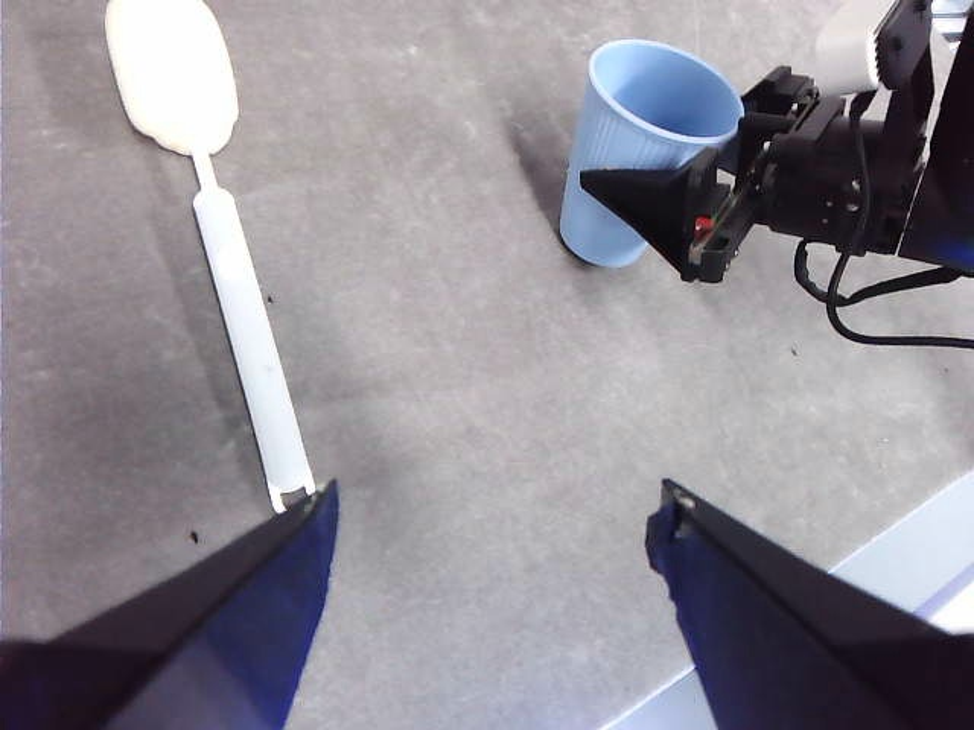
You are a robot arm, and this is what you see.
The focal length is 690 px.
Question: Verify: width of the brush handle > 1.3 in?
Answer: no

